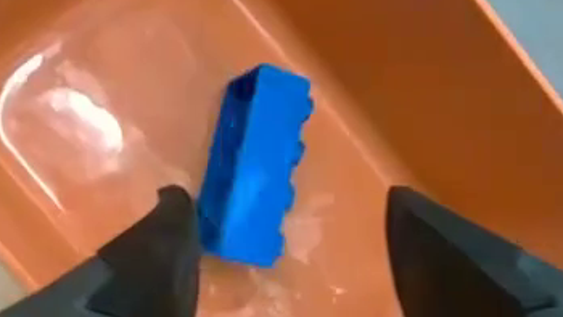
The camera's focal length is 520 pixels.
- To remove the part of the orange bin at pixel (x=475, y=41) from the shot by discarding one half, right or left, which half goes?
- Right
- Using clock directions with 12 straight ahead, is the orange bin at pixel (x=475, y=41) nearer 3 o'clock or 9 o'clock for someone in front of the camera facing it?
- 9 o'clock
